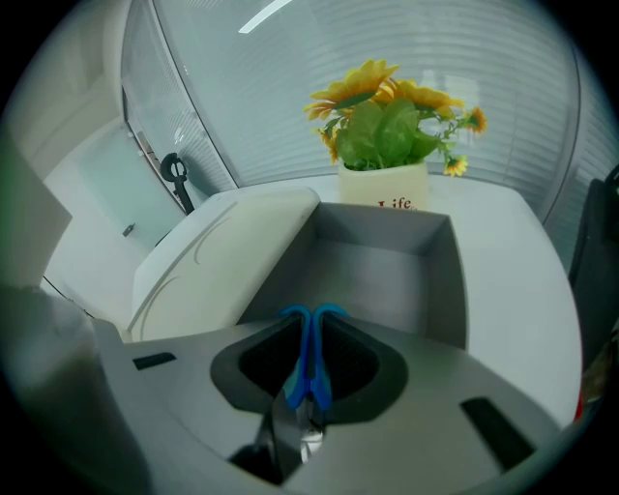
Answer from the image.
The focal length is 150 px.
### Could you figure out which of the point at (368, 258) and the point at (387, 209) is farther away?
the point at (368, 258)

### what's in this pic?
A wide-angle view past a gripper at a white table with an open grey box and a pot of yellow flowers on it.

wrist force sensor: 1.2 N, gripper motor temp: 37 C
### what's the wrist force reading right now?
1.2 N

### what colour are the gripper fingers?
The gripper fingers are blue.

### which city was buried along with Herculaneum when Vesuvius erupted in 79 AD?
Pompeii

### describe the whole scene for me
A gripper with blue fingers points at an open, empty-looking grey box on a white table, with a pale lid-like panel to its left. Behind the box is a cream pot of yellow flowers with "Life" printed on it. Glass panels with blinds stand behind the table, and there's a dark chair-like shape at the right edge.

